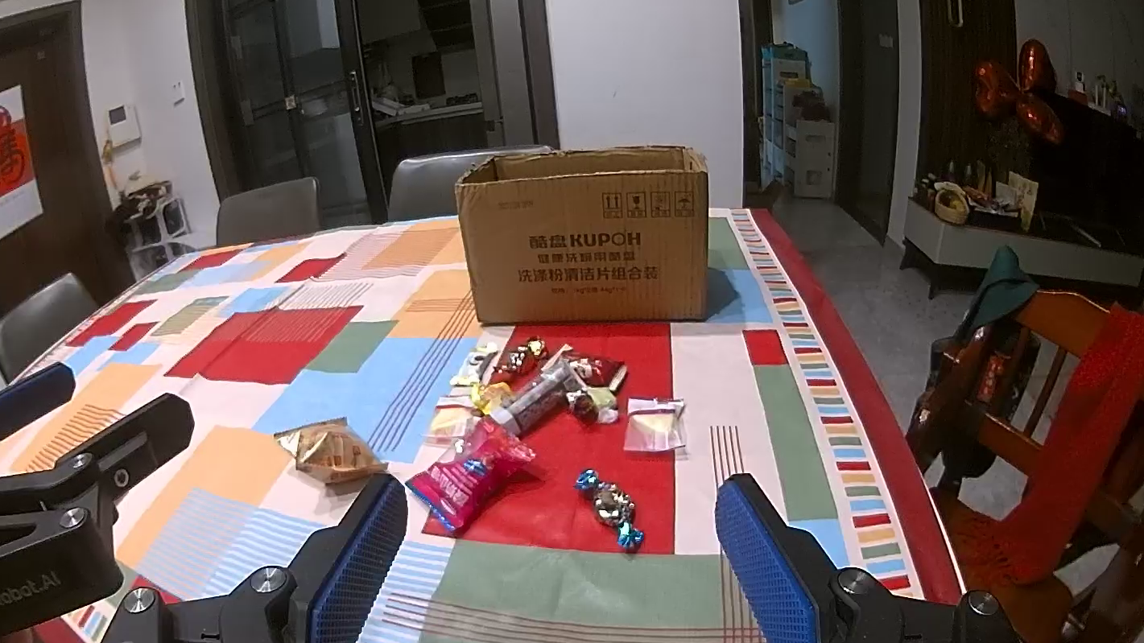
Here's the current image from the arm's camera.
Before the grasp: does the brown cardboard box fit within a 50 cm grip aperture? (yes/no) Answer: yes
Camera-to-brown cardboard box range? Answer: 45.4 cm
